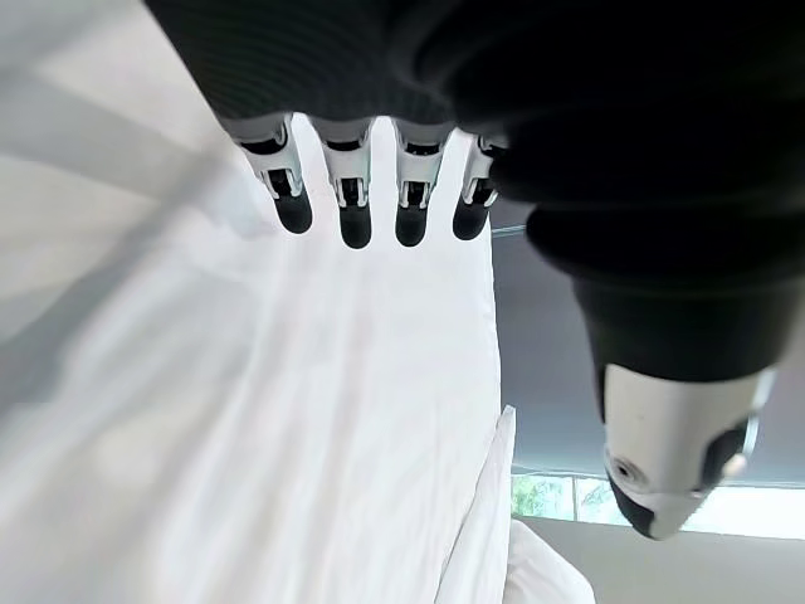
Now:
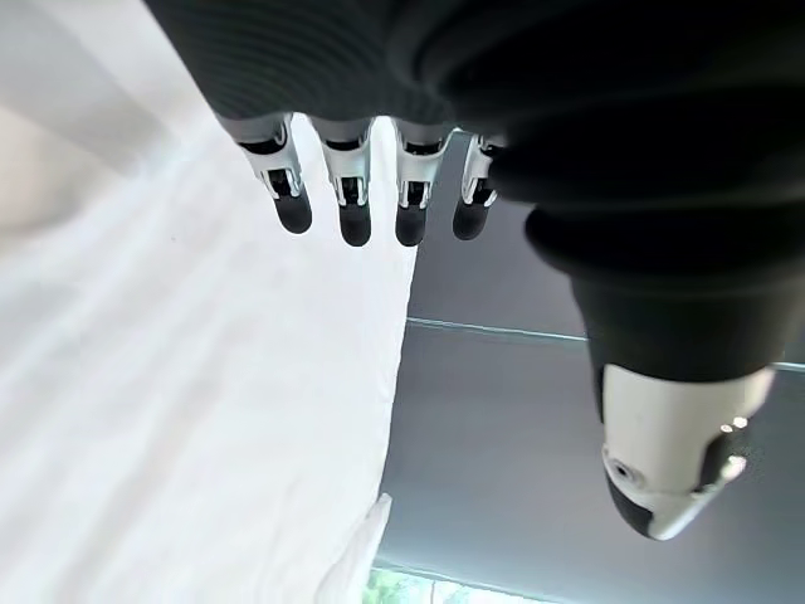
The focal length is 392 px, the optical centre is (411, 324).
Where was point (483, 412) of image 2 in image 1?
hidden
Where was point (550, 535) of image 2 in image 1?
hidden
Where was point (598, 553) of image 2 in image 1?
hidden
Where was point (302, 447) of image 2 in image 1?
[437, 369]
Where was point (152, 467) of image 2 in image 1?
[348, 392]
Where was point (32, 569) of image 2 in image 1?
[302, 470]
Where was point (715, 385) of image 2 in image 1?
on the gripper
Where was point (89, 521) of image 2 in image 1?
[324, 435]
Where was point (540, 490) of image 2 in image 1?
hidden
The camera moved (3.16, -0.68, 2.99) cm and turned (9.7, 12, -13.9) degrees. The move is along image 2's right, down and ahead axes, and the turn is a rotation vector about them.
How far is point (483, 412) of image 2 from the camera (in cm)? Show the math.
Match in image 1: hidden, so can't triangulate
Depth ≈ 109.3 cm
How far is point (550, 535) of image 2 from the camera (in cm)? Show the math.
Match in image 1: hidden, so can't triangulate
Depth ≈ 104.3 cm
